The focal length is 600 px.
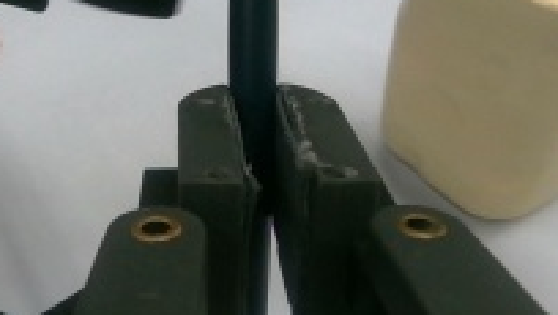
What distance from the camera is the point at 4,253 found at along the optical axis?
0.254 meters

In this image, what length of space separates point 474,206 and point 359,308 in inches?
8.17

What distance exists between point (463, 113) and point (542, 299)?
81mm

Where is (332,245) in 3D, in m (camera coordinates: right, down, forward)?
(0.006, 0.011, 0.075)

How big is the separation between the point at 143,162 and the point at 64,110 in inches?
2.61

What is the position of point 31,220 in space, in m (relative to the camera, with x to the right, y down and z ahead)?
(-0.116, 0.030, 0.269)

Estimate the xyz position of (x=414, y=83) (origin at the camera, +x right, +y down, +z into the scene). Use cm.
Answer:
(5.7, -3.2, 26.4)

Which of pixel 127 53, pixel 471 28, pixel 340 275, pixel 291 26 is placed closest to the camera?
pixel 340 275

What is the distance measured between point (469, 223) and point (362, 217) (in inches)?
8.63

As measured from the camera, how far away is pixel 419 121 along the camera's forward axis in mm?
271

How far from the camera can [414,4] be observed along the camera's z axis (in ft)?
0.806

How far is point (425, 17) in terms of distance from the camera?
0.243m

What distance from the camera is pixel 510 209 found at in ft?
0.881

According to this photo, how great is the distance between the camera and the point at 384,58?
0.370 meters

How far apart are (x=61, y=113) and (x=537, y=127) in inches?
9.34

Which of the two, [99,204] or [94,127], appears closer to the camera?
[99,204]

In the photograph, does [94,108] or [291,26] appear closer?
[94,108]

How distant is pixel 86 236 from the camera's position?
26.3 cm

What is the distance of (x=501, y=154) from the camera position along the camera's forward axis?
24.5 centimetres

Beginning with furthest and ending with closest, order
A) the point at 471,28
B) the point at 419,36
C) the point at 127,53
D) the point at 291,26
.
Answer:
the point at 291,26 > the point at 127,53 > the point at 419,36 > the point at 471,28

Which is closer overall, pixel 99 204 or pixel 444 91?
pixel 444 91

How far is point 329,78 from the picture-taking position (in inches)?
13.97

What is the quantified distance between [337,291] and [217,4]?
35.9 cm
